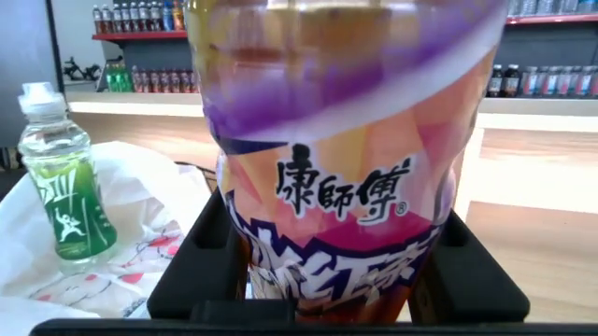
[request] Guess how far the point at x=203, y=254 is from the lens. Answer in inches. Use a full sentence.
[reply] Measured from the camera, the point at x=203, y=254 is 3.1 in away.
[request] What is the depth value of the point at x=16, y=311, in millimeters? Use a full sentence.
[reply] Measured from the camera, the point at x=16, y=311 is 335 mm away.
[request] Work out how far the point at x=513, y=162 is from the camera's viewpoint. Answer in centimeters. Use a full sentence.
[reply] The point at x=513, y=162 appears at a camera distance of 47.6 cm.
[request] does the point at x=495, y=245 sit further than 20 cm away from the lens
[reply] yes
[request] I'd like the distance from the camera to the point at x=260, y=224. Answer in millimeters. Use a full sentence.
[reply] From the lens, the point at x=260, y=224 is about 72 mm away.
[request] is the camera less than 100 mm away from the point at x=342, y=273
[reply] yes
